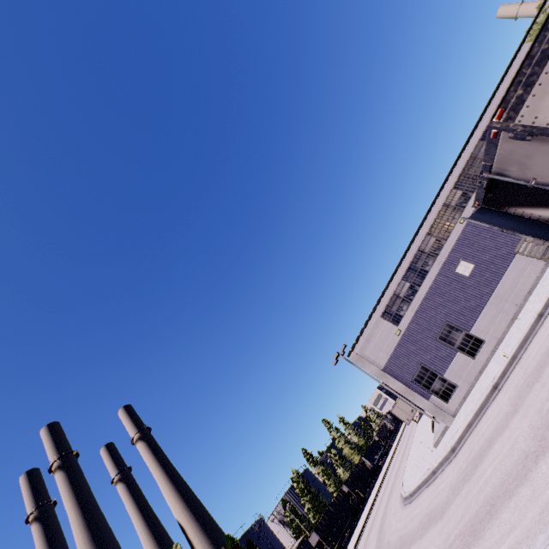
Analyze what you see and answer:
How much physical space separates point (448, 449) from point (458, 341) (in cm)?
707

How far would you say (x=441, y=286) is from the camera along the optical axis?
65.7 feet

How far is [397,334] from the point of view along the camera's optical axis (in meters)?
20.8

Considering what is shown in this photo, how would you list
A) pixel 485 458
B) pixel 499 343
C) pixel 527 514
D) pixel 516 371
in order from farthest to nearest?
pixel 499 343
pixel 516 371
pixel 485 458
pixel 527 514

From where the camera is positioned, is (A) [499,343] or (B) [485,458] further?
(A) [499,343]

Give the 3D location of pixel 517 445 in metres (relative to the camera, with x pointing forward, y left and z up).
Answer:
(8.87, -7.86, -5.53)

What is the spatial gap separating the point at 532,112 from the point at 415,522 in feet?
64.7

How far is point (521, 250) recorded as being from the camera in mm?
18016

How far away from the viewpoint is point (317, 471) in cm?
7712

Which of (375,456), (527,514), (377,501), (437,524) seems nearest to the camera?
(527,514)

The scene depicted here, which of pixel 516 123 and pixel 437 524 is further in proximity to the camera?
pixel 437 524

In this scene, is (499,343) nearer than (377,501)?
Yes

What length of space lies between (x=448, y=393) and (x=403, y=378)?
2825 mm

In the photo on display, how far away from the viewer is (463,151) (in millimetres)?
20750

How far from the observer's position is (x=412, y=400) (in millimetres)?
19594

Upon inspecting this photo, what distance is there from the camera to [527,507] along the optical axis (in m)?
6.67

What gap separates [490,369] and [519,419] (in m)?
8.09

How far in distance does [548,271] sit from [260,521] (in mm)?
63638

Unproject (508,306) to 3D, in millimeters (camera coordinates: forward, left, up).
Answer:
(17891, -15235, -2097)

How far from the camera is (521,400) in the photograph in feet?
34.6

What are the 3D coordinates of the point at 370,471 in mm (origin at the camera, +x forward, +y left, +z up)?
(55812, -19447, -40028)

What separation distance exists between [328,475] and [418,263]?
6366 centimetres

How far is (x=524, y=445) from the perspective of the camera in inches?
333
